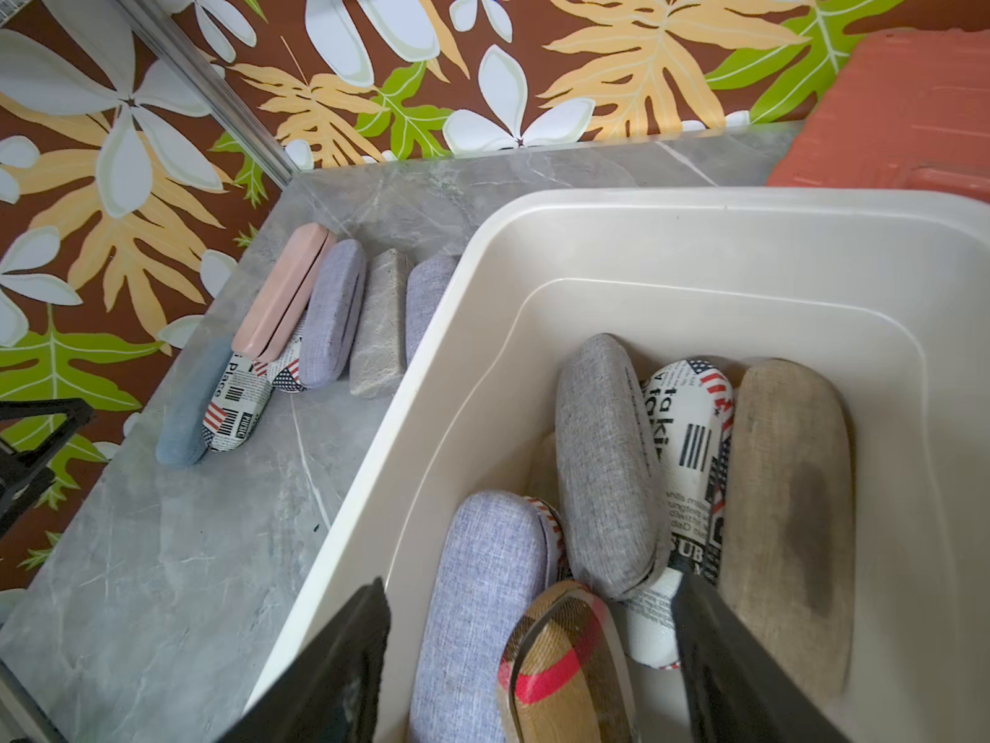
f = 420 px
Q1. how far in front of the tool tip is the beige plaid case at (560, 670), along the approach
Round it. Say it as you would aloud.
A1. Three centimetres.

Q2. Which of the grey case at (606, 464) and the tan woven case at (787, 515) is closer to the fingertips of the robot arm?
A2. The grey case.

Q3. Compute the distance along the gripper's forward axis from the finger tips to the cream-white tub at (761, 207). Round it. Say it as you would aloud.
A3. Thirteen centimetres.

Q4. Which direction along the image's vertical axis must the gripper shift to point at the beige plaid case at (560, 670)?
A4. Down.

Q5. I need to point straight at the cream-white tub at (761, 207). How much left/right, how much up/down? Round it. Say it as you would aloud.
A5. Ten centimetres right, seven centimetres up.

